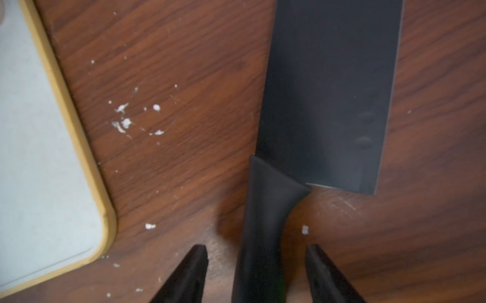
### Nearest to the fingers out of the cutting board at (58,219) and the blade at (333,58)?
the blade

